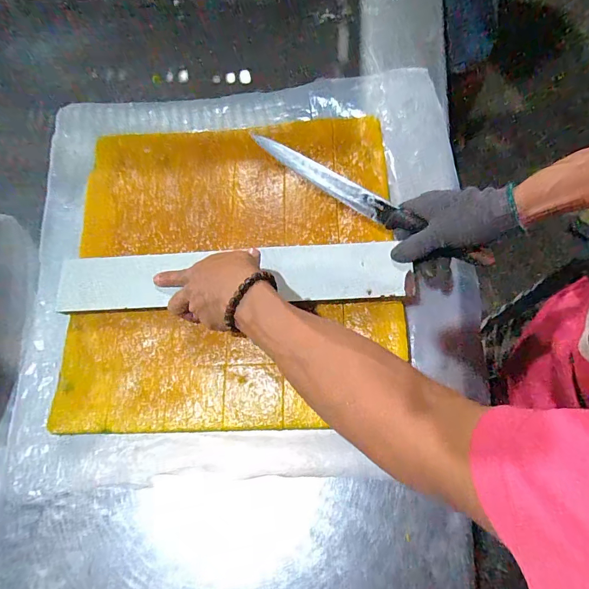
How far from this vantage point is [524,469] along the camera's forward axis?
0.172 metres

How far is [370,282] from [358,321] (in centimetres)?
5.0

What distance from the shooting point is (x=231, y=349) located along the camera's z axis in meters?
0.469

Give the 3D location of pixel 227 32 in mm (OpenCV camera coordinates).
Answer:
(-126, -493, 717)

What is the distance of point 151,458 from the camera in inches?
18.29

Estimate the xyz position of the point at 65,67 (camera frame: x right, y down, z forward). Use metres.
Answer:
(-0.388, -0.385, 0.651)

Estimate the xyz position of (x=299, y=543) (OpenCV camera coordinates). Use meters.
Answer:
(0.005, 0.286, 0.431)

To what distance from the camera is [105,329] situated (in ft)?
1.628

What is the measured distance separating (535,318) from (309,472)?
0.347 m

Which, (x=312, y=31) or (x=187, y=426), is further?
(x=312, y=31)

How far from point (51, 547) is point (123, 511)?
0.098m

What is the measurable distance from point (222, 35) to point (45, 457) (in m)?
0.750

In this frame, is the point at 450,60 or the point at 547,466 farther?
the point at 450,60

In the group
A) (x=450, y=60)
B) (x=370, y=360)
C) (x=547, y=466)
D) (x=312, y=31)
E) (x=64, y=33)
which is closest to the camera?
(x=547, y=466)

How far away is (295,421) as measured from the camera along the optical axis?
43.7cm

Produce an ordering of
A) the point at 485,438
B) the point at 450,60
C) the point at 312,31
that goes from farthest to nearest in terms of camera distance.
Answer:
1. the point at 312,31
2. the point at 450,60
3. the point at 485,438

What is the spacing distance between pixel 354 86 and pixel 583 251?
419mm

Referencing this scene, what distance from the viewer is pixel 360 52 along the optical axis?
762 mm

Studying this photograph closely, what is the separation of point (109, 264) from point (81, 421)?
19.6 cm

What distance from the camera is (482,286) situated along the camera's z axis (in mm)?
508

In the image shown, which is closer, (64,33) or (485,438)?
(485,438)

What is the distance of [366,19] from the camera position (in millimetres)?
733

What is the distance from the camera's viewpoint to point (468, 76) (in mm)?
509
